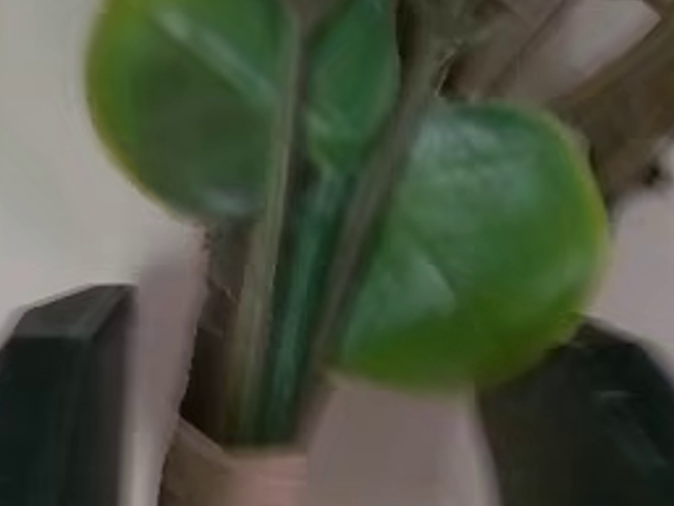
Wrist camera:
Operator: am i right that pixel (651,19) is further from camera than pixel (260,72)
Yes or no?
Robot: yes
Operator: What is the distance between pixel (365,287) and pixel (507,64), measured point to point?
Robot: I get 2.6 cm.
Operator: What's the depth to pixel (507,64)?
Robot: 9.4 cm or so.
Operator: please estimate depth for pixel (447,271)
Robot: Approximately 8.3 cm.
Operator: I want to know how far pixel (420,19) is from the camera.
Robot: It's about 8.4 cm away.
